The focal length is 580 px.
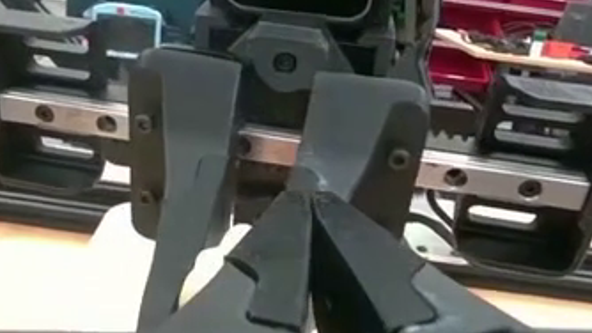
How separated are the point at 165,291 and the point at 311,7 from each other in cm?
9.3

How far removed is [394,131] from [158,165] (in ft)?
0.20

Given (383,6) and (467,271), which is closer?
(383,6)

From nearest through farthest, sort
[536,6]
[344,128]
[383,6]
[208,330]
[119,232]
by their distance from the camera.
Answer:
1. [208,330]
2. [344,128]
3. [383,6]
4. [119,232]
5. [536,6]

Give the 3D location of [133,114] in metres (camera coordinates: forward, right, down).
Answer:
(0.150, -0.044, -0.014)

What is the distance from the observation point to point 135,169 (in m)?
0.16

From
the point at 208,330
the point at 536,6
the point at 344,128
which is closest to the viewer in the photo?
the point at 208,330

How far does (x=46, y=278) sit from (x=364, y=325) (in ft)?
1.35

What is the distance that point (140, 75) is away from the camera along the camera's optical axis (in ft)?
0.48

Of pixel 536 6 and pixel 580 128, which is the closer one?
pixel 580 128

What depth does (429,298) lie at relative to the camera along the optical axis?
6.8 cm

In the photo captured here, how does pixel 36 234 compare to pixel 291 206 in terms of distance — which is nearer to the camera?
pixel 291 206

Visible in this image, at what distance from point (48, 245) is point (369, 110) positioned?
40.5 centimetres

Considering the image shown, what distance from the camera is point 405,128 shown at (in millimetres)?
143

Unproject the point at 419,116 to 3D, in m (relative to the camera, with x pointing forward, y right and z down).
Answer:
(0.143, 0.030, -0.013)

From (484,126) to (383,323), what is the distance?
0.11 meters

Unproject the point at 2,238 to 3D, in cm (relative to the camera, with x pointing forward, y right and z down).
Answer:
(46.6, -24.5, 6.0)

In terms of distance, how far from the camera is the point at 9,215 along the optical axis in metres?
0.49

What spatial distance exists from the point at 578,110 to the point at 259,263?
11.3 centimetres

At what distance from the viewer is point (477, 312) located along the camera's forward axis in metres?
0.07

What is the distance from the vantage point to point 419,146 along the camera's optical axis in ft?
0.47

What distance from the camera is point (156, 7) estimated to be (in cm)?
228.2

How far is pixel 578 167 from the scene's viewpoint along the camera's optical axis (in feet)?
0.55
